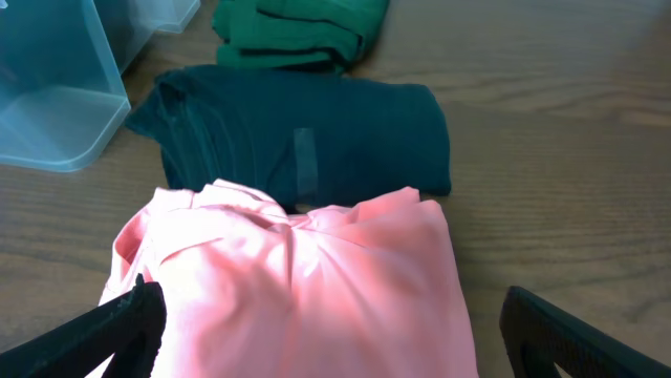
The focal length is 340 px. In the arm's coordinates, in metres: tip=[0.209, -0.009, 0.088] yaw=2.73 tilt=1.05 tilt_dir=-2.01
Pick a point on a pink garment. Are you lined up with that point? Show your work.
Pink garment: at (316, 294)
Spot straight below the gripper: (321, 358)
Gap right in the image ≈ -0.003 m
Gap up in the image ≈ 0.028 m
Image right, in the arm's axes = (cos(yaw), sin(yaw)) = (cos(2.73), sin(2.73)) = (-0.916, 0.400)
Image up, in the arm's axes = (-sin(yaw), cos(yaw)) = (-0.400, -0.916)
Move = gap right × image right + gap up × image up = -0.003 × (-0.916, 0.400) + 0.028 × (-0.400, -0.916) = (-0.008, -0.027) m
New position = tip + move = (0.209, -0.009) + (-0.008, -0.027) = (0.201, -0.036) m
Distance to move = √((-0.008)² + (-0.027)²) = 0.028 m
Lined up (within 0.02 m)? 0.028 ≥ 0.02, so no
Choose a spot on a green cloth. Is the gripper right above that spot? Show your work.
Green cloth: at (280, 33)
Spot straight below the gripper: (321, 358)
Gap right in the image ≈ -0.041 m
Gap up in the image ≈ 0.236 m
Image right, in the arm's axes = (cos(yaw), sin(yaw)) = (cos(2.73), sin(2.73)) = (-0.916, 0.400)
Image up, in the arm's axes = (-sin(yaw), cos(yaw)) = (-0.400, -0.916)
Move = gap right × image right + gap up × image up = -0.041 × (-0.916, 0.400) + 0.236 × (-0.400, -0.916) = (-0.057, -0.233) m
New position = tip + move = (0.209, -0.009) + (-0.057, -0.233) = (0.152, -0.242) m
Distance to move = √((-0.057)² + (-0.233)²) = 0.240 m
Lined up (within 0.02 m)? 0.240 ≥ 0.02, so no
